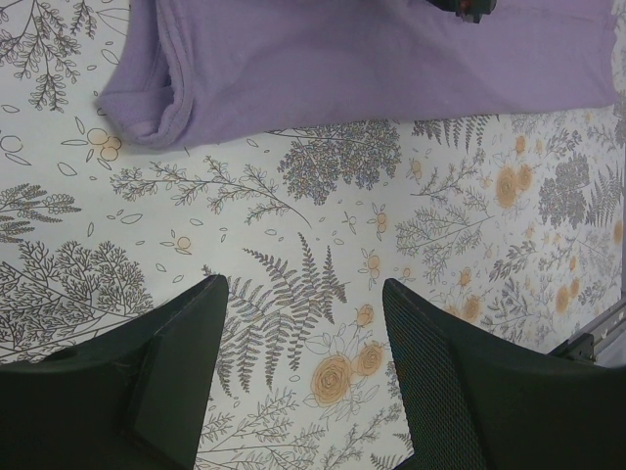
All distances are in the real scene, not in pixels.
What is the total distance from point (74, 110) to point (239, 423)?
8.32 inches

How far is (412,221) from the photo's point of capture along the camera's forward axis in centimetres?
33.8

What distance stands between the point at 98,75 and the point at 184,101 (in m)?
0.047

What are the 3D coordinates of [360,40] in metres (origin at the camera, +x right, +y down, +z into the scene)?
(0.040, -0.144, 0.278)

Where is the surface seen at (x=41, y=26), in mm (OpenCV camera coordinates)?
(-125, -100, 179)

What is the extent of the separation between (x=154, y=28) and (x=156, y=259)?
0.126 meters

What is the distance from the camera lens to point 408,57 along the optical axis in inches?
12.01

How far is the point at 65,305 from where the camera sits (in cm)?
19.4

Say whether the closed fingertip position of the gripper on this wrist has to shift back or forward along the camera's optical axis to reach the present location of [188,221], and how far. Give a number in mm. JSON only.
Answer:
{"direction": "forward", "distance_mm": 77}

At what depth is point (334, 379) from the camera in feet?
0.984

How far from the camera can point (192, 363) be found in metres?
0.108

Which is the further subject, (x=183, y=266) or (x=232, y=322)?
(x=232, y=322)

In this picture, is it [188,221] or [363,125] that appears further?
[363,125]

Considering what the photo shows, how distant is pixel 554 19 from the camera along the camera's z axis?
451 mm

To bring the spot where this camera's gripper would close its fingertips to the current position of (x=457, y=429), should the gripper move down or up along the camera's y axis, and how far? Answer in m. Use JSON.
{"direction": "down", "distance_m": 0.020}

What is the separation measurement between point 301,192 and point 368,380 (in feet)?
0.556

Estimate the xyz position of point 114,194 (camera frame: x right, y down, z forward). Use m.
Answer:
(-0.101, -0.023, 0.203)

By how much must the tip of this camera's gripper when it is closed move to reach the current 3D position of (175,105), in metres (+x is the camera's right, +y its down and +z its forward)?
(-0.063, -0.084, 0.040)

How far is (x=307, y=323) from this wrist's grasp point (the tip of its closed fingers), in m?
0.140

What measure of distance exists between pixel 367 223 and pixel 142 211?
17.0 cm

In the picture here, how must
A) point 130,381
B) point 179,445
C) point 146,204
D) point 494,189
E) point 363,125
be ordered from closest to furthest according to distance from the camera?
1. point 130,381
2. point 179,445
3. point 146,204
4. point 363,125
5. point 494,189

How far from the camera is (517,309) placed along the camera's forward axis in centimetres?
45.9

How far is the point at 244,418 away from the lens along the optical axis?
0.257 metres

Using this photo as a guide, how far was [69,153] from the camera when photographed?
0.190 m

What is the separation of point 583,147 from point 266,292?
0.522 m

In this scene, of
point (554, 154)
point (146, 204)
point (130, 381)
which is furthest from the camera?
point (554, 154)
